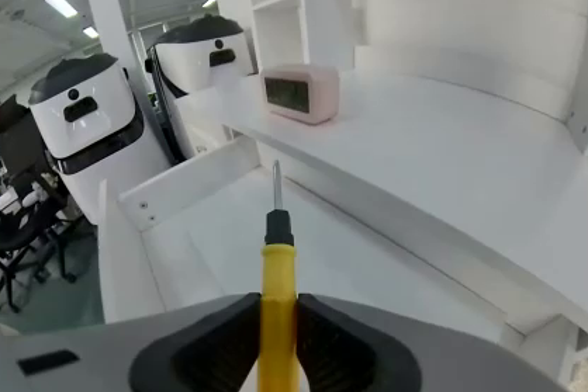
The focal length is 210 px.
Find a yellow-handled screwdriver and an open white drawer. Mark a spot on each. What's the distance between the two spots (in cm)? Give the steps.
Yellow-handled screwdriver: at (277, 319), depth ≈ 10.0 cm
Open white drawer: at (166, 217), depth ≈ 36.4 cm
Difference across the image ≈ 21.3 cm
Depth difference = 36.4 - 10.0 = 26.4 cm
Distance = √(difference across the image² + depth difference²) = √(21.3² + 26.4²) = 33.9 cm
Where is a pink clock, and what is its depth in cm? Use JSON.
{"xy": [301, 92], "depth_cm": 27.3}
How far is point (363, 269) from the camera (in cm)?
24.0
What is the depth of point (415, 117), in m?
0.288
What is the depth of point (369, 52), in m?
0.625
